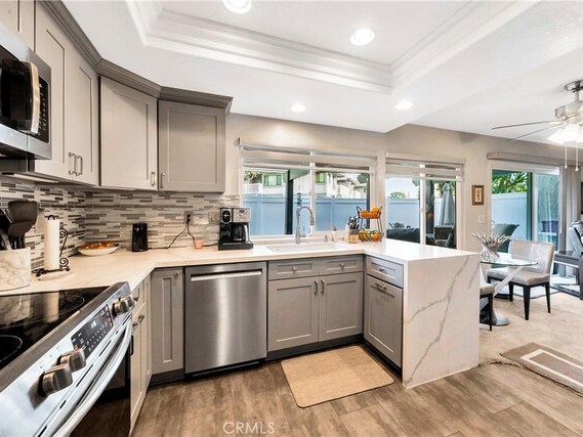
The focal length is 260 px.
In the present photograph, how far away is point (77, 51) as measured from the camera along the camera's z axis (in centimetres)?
155

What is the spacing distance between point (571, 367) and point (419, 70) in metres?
2.66

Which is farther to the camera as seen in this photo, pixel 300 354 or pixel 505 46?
pixel 300 354

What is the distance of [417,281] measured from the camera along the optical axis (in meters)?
1.89

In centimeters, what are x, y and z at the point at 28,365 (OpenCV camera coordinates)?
(-61, 35, 63)

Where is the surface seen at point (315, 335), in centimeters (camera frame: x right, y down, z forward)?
(21, 101, 227)

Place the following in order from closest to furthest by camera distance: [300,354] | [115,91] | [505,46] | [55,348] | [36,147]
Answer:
[55,348], [36,147], [505,46], [115,91], [300,354]

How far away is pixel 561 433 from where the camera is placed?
1.47m

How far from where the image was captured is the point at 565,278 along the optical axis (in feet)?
15.1

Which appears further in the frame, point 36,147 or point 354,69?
point 354,69

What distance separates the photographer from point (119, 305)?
1.12 m

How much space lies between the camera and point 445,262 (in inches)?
77.5

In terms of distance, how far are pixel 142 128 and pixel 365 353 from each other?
2628mm

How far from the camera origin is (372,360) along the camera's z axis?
2200mm

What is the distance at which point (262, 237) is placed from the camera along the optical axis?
2928mm

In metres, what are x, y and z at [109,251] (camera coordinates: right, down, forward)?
(-1.43, 0.26, 2.11)

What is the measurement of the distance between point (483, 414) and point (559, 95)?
10.6 feet

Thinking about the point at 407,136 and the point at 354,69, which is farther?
the point at 407,136

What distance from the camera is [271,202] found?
3029 mm

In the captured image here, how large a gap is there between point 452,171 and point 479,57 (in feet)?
7.97

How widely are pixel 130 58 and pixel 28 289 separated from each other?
1.47 meters

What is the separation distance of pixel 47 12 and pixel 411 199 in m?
3.91

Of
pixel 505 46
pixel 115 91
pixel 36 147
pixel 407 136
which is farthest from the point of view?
pixel 407 136
